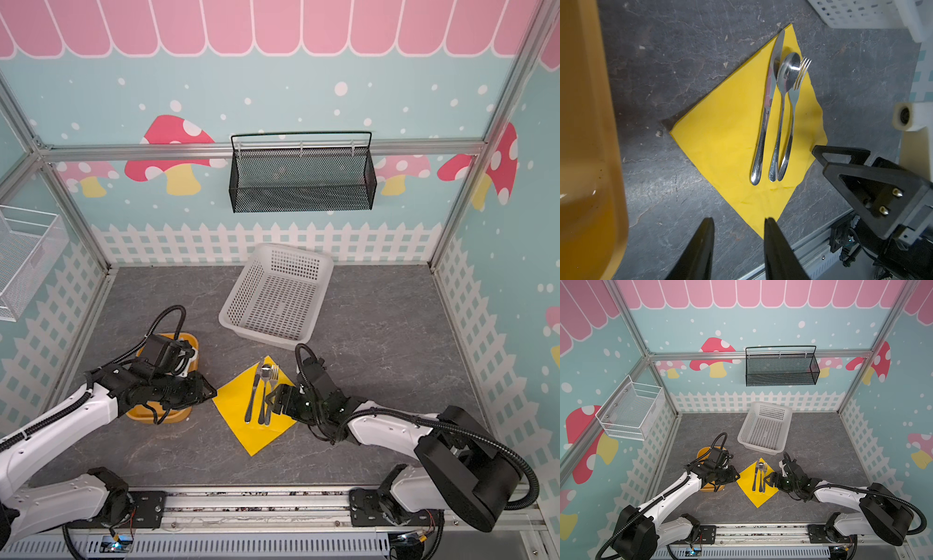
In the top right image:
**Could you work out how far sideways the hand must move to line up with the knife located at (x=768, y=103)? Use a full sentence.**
The lateral offset of the knife located at (x=768, y=103) from the gripper fingertips is 43 mm to the right.

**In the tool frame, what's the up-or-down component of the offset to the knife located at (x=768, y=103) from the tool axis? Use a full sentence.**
To bring the jaws onto the knife located at (x=768, y=103) vertically in the wrist view, the gripper should travel 29 mm up.

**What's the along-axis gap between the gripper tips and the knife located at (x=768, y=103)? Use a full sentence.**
The along-axis distance from the fingertips to the knife located at (x=768, y=103) works out to 143 mm.

